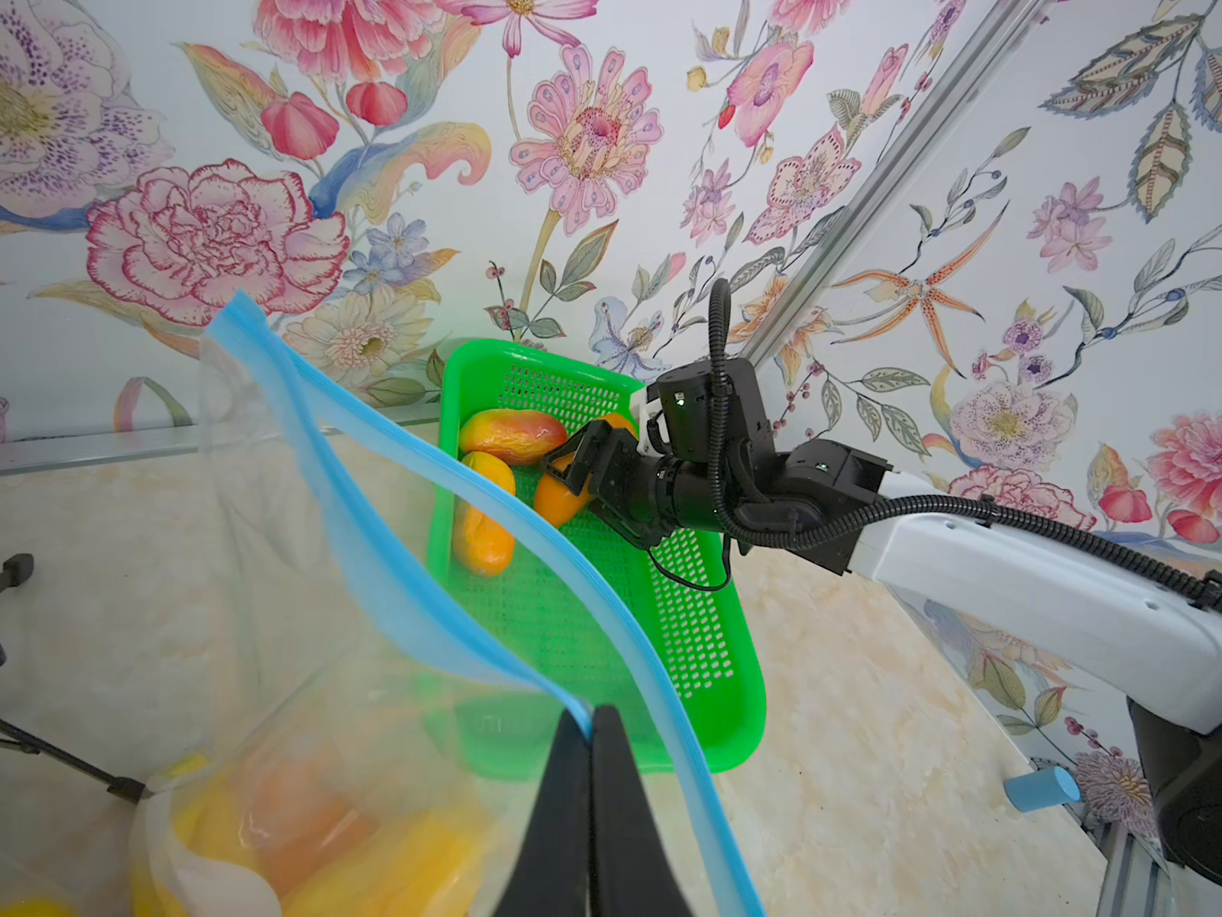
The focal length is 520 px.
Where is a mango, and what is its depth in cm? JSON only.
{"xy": [520, 437], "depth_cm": 49.6}
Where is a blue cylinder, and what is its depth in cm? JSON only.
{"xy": [1045, 788], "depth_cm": 54.5}
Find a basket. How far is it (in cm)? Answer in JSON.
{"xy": [693, 632], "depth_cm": 46.7}
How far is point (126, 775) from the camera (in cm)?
29.5
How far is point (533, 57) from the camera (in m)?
0.386
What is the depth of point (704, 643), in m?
0.457
